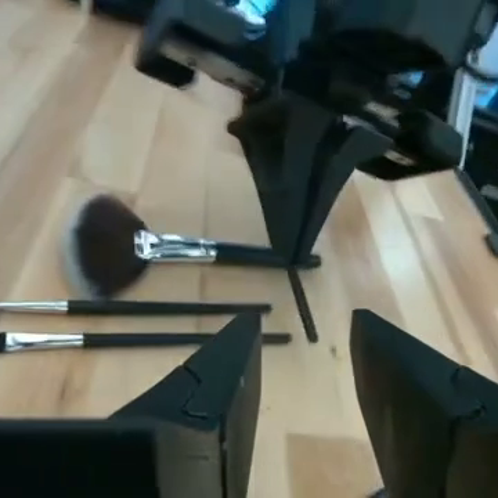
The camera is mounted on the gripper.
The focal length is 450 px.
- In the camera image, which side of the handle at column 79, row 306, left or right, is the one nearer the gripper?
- right
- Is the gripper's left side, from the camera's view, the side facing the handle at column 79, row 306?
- yes
